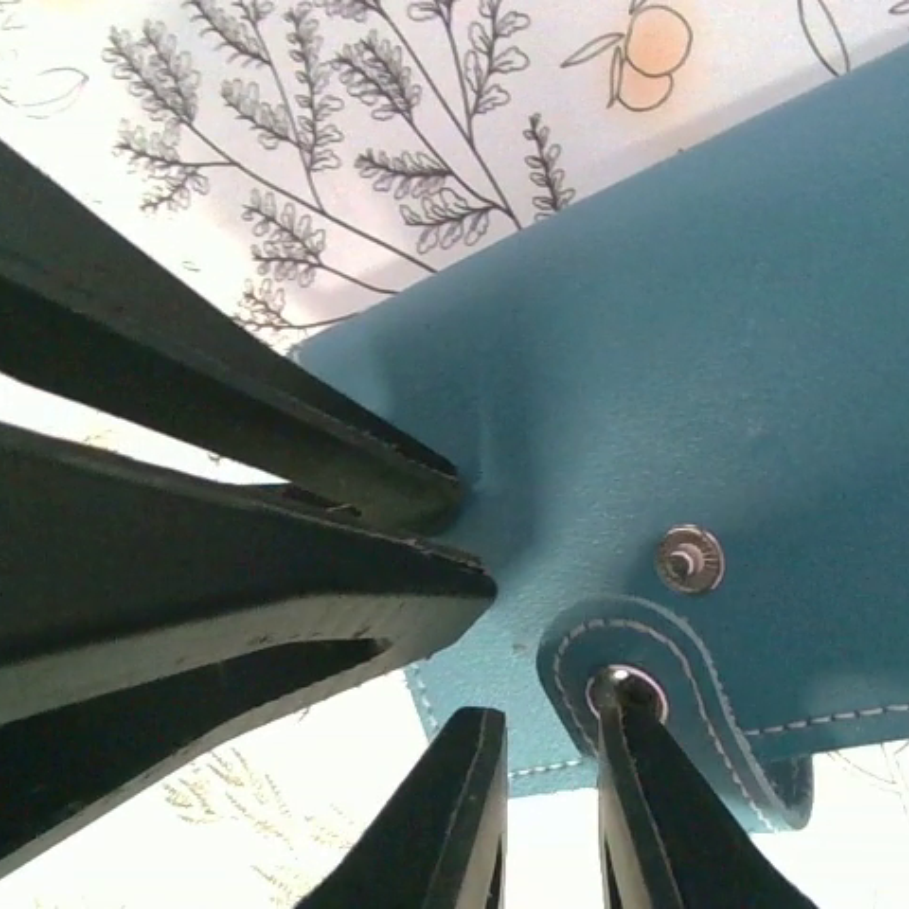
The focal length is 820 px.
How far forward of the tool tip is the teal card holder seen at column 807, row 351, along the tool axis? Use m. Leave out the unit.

0.015

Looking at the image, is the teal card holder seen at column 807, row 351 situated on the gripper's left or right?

right

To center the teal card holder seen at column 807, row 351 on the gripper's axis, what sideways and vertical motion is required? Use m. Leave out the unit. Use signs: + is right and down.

[0.026, -0.044]

